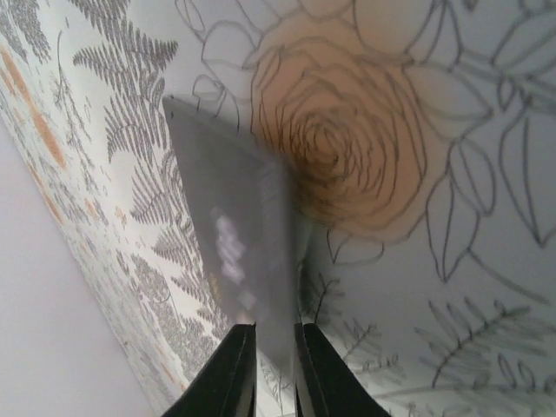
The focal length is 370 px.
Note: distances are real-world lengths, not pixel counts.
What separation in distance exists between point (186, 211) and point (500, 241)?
0.324 feet

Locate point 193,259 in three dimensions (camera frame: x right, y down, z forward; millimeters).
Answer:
(-33, 20, 147)

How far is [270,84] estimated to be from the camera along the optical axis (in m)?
0.070

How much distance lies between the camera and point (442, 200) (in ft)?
0.181

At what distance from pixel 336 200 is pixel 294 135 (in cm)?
1.5

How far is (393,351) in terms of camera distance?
0.081 meters

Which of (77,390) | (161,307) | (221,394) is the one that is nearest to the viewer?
(221,394)

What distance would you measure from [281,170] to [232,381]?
4.1 cm

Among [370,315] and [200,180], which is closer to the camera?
[370,315]

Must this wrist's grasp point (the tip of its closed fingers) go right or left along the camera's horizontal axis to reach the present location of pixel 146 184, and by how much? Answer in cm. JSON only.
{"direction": "left", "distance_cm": 5.2}

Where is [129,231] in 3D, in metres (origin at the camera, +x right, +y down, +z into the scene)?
(-0.080, 0.012, 0.199)

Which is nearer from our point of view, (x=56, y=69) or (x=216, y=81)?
(x=216, y=81)

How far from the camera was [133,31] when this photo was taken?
3.81 inches

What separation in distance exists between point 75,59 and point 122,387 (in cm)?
66.9

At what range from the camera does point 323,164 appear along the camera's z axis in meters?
0.069

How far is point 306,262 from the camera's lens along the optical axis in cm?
8.9

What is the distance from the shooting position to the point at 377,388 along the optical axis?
0.093 meters

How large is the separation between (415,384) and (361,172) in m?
0.050

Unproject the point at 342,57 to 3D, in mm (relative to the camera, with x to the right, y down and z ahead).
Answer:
(10, -22, 56)

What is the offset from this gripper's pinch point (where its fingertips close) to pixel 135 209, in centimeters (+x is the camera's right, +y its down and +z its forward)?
(-6.7, -3.4, 7.8)

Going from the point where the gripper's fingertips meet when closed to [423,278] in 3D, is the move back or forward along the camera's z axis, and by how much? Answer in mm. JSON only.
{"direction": "back", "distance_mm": 30}

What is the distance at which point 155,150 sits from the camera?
0.405 feet

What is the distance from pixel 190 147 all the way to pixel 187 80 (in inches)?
0.75

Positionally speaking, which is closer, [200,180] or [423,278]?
[423,278]

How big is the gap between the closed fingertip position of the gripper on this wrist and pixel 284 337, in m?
0.019

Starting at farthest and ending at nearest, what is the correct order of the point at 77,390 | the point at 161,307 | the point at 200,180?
the point at 77,390 → the point at 161,307 → the point at 200,180

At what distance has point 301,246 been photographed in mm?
87
